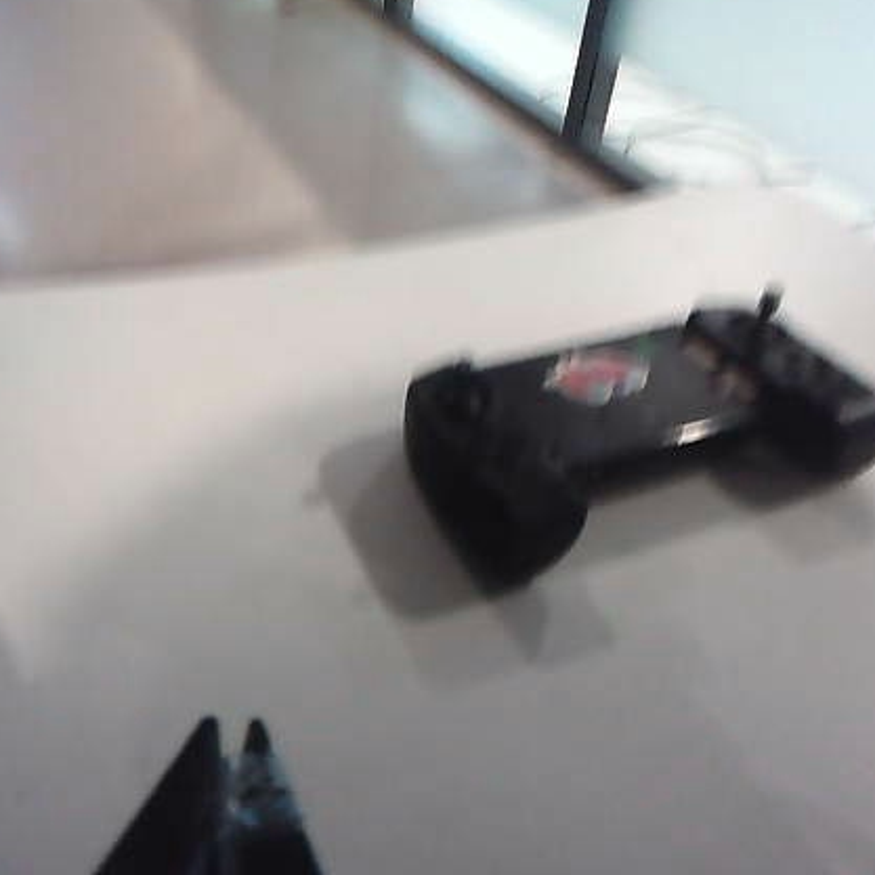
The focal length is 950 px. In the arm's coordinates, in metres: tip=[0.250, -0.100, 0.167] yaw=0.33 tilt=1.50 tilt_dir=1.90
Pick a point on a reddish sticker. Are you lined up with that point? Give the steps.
Reddish sticker: at (584, 376)
Going straight down, the gripper lands: below the picture
Error right in the picture ≈ 0.132 m
Error up in the picture ≈ 0.334 m
Picture right, in the arm's axes = (cos(yaw), sin(yaw)) = (cos(0.33), sin(0.33)) = (0.946, 0.324)
Picture up, in the arm's axes = (-sin(yaw), cos(yaw)) = (-0.324, 0.946)
Move = error right × picture right + error up × picture up = 0.132 × (0.946, 0.324) + 0.334 × (-0.324, 0.946) = (0.017, 0.359) m
New position = tip + move = (0.250, -0.100) + (0.017, 0.359) = (0.267, 0.259) m
Length of the move = √(0.017² + 0.359²) = 0.359 m
Lined up (within 0.02 m)? 0.359 ≥ 0.02, so no
